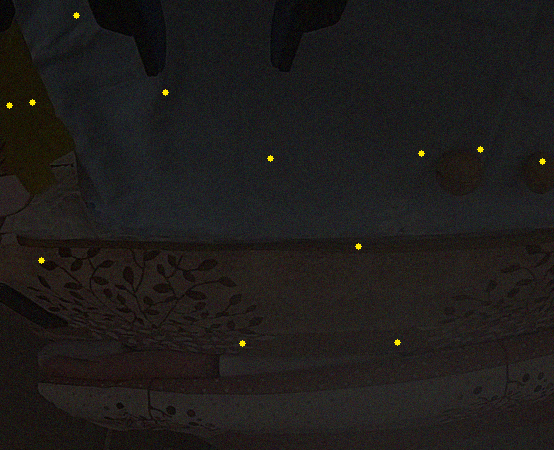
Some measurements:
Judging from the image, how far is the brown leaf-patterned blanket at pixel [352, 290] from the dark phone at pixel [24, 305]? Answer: 53.7 cm
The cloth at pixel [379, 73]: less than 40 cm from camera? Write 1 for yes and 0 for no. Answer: 1
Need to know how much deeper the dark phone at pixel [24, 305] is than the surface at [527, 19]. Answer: 40.5 cm
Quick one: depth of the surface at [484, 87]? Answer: 24.7 cm
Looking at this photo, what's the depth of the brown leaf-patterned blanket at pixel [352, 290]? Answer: 49.3 cm
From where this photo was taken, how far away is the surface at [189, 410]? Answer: 62.7 cm
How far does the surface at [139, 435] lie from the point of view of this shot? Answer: 266.1 cm
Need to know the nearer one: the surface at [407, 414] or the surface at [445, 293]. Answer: the surface at [445, 293]
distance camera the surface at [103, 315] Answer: 59.1 cm
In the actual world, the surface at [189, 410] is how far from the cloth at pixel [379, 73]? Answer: 59.8 cm
